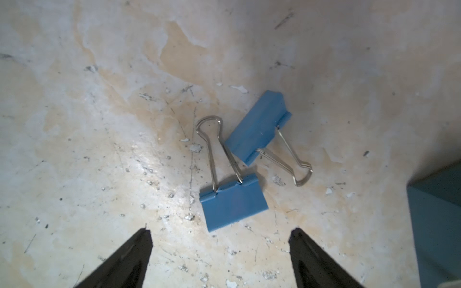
**Should you shift left or right to be lined up with the blue binder clip at (x=268, y=116)?**
Right.

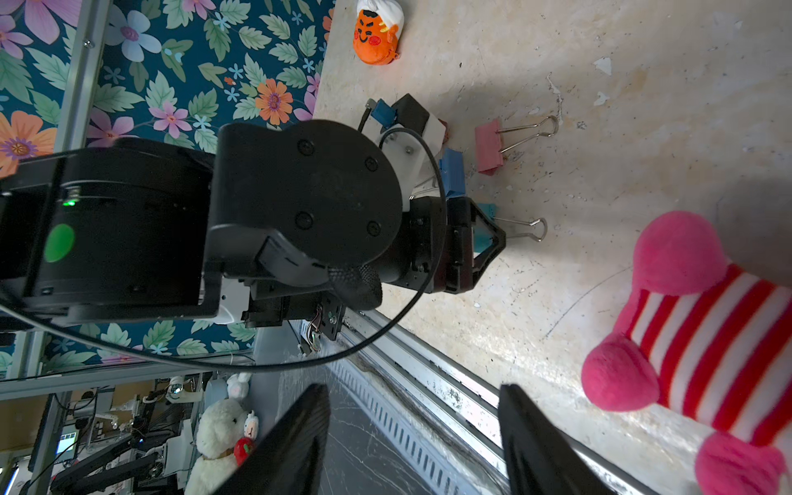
**Should you shift left or right to be lined up with the pink plush toy?**
Right.

